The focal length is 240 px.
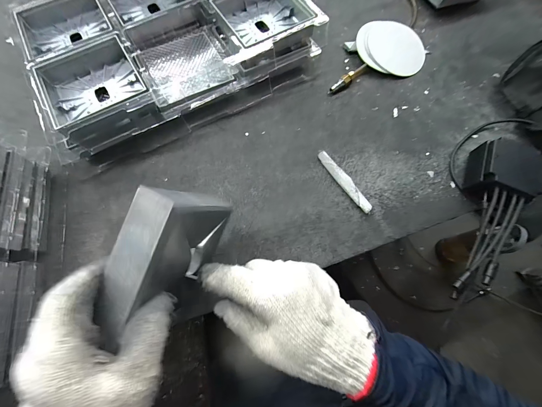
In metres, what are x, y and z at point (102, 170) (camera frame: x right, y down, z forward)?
(-0.279, -0.055, 0.402)

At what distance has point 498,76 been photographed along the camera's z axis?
1.507 ft

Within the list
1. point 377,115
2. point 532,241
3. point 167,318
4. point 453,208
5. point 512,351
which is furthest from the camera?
point 532,241

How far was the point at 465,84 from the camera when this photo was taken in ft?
1.51

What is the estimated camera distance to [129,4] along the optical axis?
47.3 cm

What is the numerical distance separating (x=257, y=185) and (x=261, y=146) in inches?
2.97

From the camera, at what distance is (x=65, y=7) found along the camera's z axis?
440mm

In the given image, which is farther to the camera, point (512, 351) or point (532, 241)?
point (532, 241)

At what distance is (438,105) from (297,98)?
0.857ft

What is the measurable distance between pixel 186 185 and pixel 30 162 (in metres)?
0.22

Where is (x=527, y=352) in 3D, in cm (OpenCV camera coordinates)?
(115.3, 67.0, 109.4)

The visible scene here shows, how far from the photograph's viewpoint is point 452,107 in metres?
0.45

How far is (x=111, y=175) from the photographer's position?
0.40 m

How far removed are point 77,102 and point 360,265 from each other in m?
1.15

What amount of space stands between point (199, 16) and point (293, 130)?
0.908ft

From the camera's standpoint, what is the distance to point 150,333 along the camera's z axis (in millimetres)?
188

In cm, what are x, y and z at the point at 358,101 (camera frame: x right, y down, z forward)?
(16.1, -18.6, 44.6)

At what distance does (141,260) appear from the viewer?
0.627ft

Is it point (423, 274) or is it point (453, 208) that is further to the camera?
point (423, 274)

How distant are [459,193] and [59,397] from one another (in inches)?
20.12

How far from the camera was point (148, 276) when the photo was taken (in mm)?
193

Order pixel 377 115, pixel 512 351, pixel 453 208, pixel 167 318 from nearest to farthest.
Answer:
pixel 167 318
pixel 453 208
pixel 377 115
pixel 512 351

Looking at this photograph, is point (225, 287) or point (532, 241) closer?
point (225, 287)
